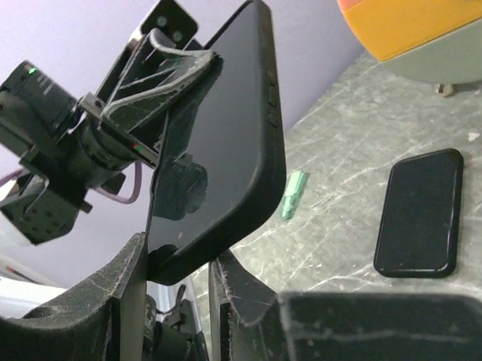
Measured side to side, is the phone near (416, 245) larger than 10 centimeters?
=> nope
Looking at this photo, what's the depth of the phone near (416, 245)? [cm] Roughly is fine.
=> 36 centimeters
